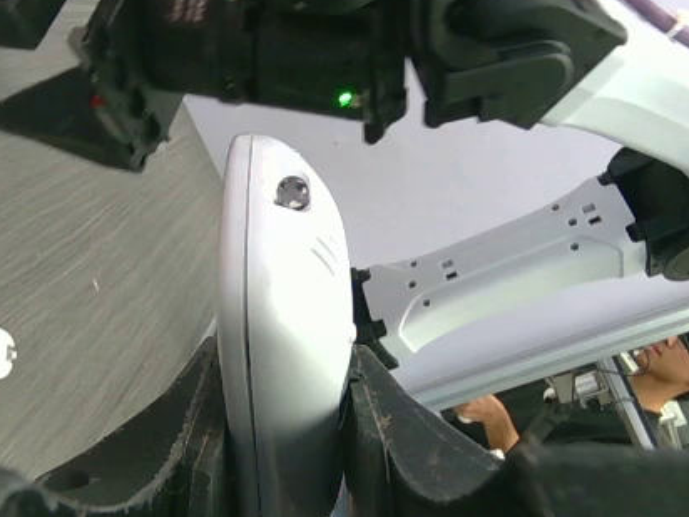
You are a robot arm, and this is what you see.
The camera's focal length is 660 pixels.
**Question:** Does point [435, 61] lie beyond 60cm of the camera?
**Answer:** no

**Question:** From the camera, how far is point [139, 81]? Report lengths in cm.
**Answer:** 28.8cm

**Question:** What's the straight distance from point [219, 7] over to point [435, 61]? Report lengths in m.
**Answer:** 0.091m

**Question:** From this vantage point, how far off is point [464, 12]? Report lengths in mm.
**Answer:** 261mm

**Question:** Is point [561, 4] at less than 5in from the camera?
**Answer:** no

